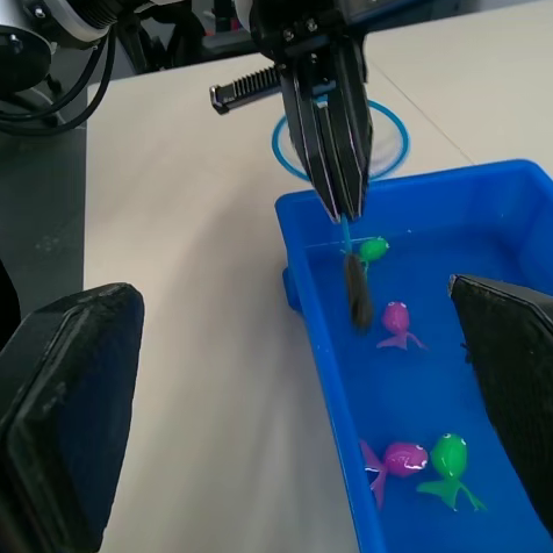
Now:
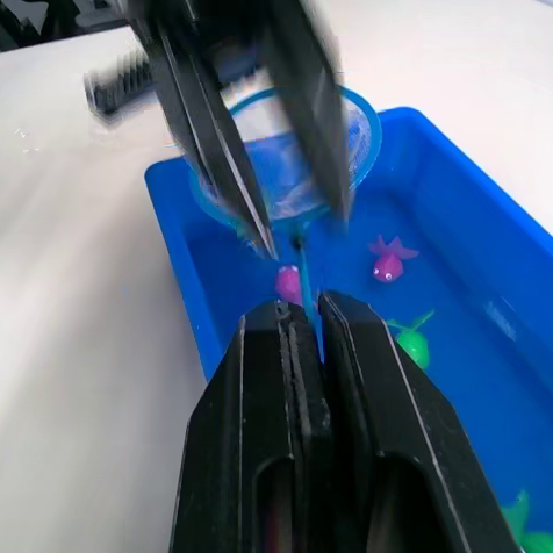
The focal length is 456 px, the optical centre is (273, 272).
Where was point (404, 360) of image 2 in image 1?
on the gripper
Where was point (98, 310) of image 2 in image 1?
[223, 335]
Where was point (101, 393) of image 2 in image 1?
[223, 409]
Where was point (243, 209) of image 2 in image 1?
moved
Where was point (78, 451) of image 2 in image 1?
[201, 457]
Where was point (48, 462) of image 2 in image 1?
[176, 463]
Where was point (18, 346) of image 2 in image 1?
[155, 358]
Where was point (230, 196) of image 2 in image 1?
moved
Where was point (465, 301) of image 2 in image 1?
out of view
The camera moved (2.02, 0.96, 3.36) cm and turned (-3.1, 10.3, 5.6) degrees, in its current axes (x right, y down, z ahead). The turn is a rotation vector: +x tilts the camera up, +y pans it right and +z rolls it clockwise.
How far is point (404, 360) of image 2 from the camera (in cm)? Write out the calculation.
In image 1: it moves with the camera, so can't triangulate
Depth by eye ≈ 6.8 cm
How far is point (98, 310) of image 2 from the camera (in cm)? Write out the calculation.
In image 1: (223, 335)
Lens distortion: small
With the camera's turn undone = (223, 335) rotated by (3.1, -10.3, -5.6) degrees = (144, 321)
Parallax in x = 144 − 98 = 46 px
Pixels from centre = 144 − 273 = -129 px
Depth = (focal length × move right − pixels from centre × move ahead) / parallax = (456 × 2.02 − (-129) × 3.36) / 46 = (921.12 − (-433.44)) / 46 = 1354.56 / 46 = 29.4 cm
